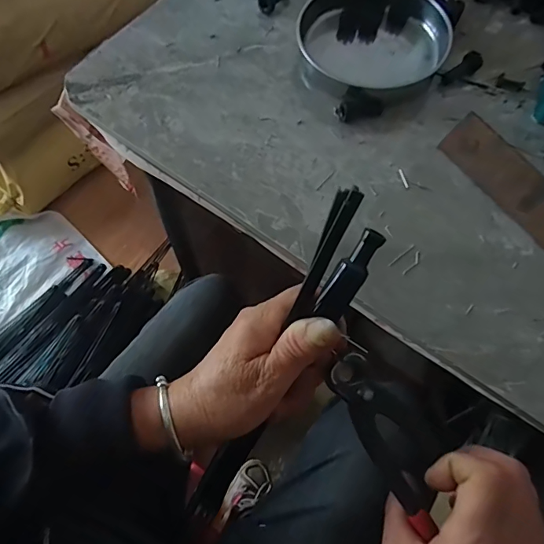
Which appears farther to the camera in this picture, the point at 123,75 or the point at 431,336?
the point at 123,75

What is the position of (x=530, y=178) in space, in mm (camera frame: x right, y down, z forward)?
(210, -76, 370)

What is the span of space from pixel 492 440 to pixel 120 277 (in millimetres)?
976

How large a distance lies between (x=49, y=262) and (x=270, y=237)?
1.046 m

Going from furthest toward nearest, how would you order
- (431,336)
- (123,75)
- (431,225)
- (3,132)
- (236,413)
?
(3,132) > (123,75) > (431,225) > (431,336) > (236,413)

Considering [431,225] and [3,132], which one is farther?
[3,132]

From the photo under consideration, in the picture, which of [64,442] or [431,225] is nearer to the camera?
[64,442]

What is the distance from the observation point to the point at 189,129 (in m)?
0.408

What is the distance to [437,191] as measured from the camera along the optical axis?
0.391 metres

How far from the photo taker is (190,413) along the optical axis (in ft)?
0.827

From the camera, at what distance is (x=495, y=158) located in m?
0.382

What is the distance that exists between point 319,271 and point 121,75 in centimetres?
32.4

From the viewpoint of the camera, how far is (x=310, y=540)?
0.402m

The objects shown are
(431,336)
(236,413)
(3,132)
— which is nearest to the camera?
(236,413)

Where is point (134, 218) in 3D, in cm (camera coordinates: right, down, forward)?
(-39.3, -14.9, 123.5)

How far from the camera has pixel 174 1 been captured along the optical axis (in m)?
0.477

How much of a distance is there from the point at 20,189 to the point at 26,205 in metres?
0.056

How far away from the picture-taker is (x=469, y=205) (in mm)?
386

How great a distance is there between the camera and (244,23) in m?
0.463

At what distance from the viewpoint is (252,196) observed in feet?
1.250

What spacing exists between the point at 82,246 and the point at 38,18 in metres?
0.553

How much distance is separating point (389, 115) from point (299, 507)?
0.390 meters

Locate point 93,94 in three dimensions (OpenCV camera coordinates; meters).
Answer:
(-0.172, -0.169, 0.420)
